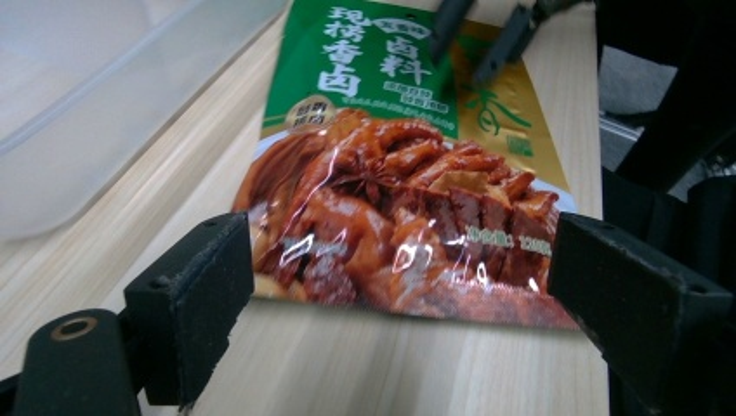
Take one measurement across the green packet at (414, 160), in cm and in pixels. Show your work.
Real size ≈ 15.7 cm
Endpoints: (260, 142), (565, 179)
Size in pixels = √((565 − 260)² + (179 − 142)²) = 307 px
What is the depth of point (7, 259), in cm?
13.6
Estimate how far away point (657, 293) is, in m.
0.065
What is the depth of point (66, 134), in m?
0.118
